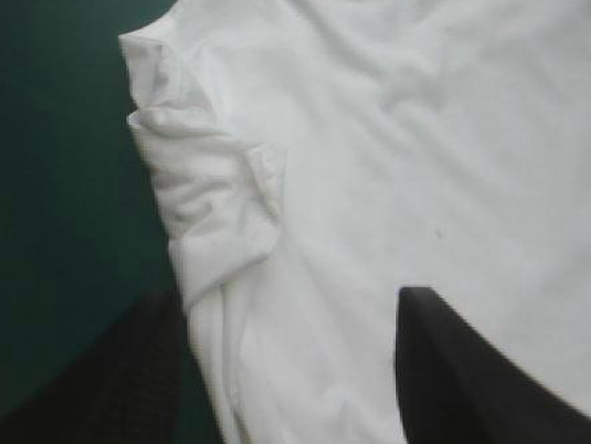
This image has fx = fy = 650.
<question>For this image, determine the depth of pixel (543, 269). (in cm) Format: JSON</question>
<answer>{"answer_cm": 37.1}</answer>
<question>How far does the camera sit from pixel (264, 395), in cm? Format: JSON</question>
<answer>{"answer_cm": 35.0}</answer>
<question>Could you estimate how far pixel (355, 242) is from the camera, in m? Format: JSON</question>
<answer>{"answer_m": 0.367}</answer>
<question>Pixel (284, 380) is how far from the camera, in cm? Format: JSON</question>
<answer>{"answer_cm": 35.5}</answer>
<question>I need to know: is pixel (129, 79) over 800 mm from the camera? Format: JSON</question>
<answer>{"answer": false}</answer>
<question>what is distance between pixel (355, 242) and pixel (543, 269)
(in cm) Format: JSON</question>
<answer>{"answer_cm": 10.5}</answer>
